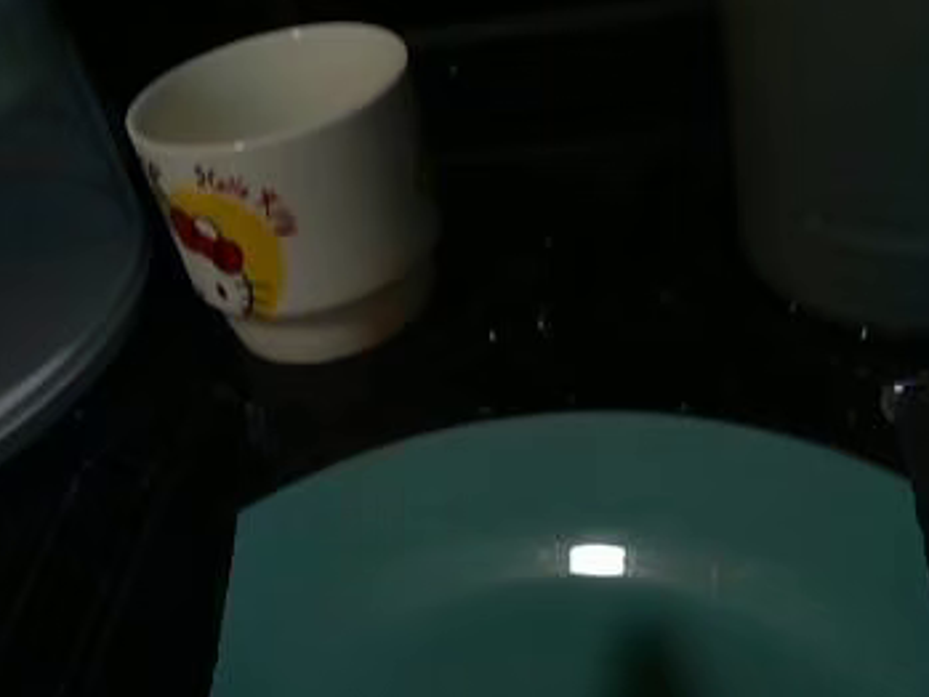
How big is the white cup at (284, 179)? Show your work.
Real size ≈ 11.0 cm
Edges: (256, 38), (321, 359)
Size in the image = √((321 - 256)² + (359 - 38)²) = 328 px
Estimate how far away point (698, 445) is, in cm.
23.7
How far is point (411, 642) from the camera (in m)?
0.230
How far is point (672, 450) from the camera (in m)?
0.238
